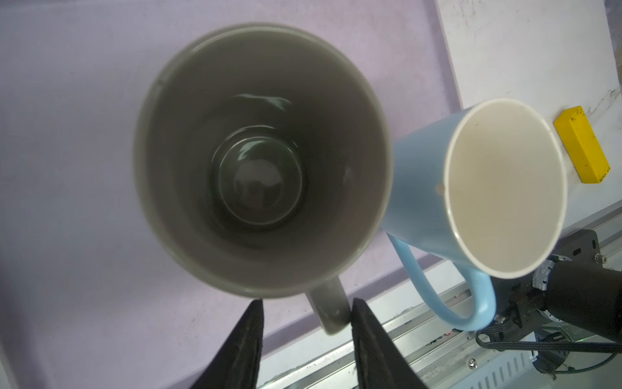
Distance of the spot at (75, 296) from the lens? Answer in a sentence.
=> That's 14.3cm.
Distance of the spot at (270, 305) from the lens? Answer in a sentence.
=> That's 17.7cm.
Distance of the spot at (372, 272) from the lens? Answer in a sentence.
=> That's 20.2cm.
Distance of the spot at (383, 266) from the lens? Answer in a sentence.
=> That's 20.5cm.
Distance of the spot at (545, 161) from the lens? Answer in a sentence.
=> That's 11.5cm.
